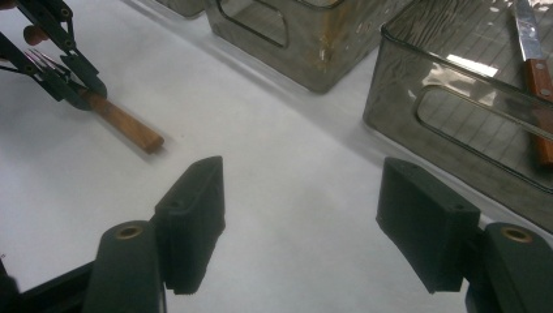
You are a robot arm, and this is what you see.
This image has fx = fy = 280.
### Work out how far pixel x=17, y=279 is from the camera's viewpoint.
Pixel x=17, y=279 appears at a camera distance of 17.7 cm.

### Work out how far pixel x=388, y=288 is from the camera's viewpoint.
Pixel x=388, y=288 appears at a camera distance of 15.6 cm.

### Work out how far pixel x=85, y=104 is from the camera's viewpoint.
Pixel x=85, y=104 appears at a camera distance of 23.5 cm.

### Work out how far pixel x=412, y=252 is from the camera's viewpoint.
Pixel x=412, y=252 appears at a camera distance of 8.1 cm.

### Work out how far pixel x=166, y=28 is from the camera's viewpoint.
Pixel x=166, y=28 appears at a camera distance of 30.9 cm.

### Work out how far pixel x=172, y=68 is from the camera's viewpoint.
Pixel x=172, y=68 appears at a camera distance of 27.2 cm.

